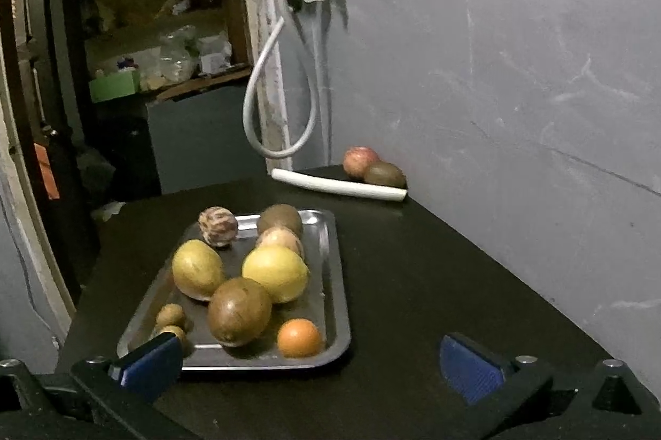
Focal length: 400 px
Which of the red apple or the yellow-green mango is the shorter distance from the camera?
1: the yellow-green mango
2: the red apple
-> 1: the yellow-green mango
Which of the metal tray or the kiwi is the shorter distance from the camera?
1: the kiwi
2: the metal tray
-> 2: the metal tray
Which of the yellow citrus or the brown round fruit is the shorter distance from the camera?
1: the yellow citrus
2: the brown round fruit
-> 2: the brown round fruit
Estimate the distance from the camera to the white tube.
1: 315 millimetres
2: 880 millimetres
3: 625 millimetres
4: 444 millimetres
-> 3: 625 millimetres
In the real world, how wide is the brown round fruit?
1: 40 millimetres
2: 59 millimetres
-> 2: 59 millimetres
